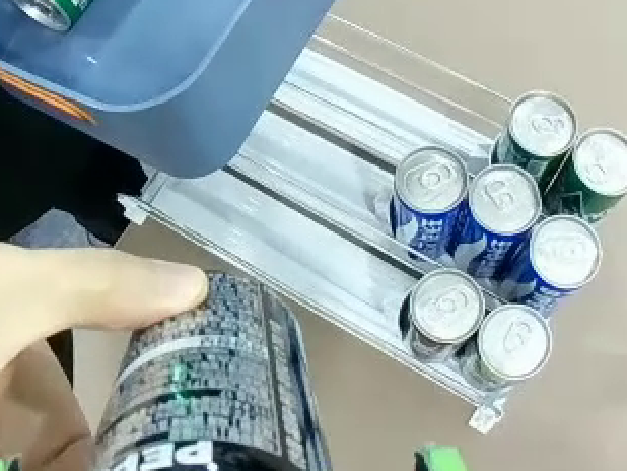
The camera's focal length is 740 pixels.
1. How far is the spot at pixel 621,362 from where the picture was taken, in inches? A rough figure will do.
23in.
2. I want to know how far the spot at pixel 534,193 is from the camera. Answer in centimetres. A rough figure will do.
50cm.
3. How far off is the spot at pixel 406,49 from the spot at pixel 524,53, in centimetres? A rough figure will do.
12cm.
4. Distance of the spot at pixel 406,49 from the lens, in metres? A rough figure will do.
0.69m.
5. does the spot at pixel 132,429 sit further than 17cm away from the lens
No.
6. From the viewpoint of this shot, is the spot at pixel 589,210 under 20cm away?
No.
